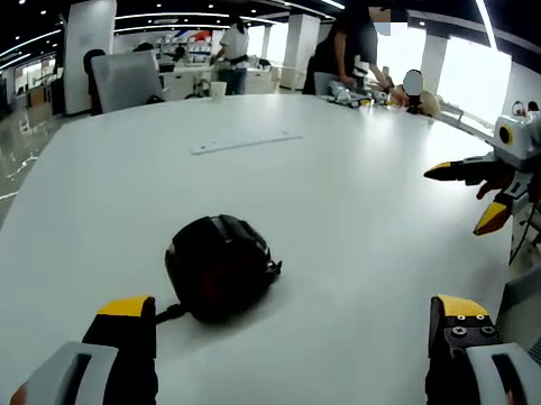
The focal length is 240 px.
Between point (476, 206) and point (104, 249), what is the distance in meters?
0.710

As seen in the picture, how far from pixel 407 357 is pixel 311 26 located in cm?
683.8

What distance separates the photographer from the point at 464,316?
65 mm

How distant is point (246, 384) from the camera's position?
0.149m

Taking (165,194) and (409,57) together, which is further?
(409,57)

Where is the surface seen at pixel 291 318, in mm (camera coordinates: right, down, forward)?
(17, 110, 206)

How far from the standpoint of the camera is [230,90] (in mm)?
2573

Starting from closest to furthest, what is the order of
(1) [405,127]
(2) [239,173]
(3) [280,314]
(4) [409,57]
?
1. (3) [280,314]
2. (2) [239,173]
3. (1) [405,127]
4. (4) [409,57]

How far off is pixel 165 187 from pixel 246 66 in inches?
105.37

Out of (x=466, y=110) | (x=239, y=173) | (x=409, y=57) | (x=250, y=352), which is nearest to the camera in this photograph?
(x=250, y=352)

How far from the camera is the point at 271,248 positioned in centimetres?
28.1

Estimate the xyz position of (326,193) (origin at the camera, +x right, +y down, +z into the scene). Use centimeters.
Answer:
(9.4, -1.5, 39.3)

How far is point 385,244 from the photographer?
0.297 m

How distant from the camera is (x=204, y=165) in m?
0.443

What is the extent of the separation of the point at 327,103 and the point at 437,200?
0.888 metres

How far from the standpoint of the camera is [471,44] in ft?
9.543

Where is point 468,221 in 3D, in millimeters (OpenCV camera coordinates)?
(393, 45, 350)

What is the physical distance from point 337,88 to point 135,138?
1.168 metres

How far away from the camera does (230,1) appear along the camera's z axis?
4216mm

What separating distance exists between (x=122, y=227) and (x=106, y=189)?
0.413ft

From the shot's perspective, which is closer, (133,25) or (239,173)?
(239,173)

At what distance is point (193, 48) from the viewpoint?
4649mm

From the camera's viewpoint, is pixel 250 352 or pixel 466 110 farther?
pixel 466 110
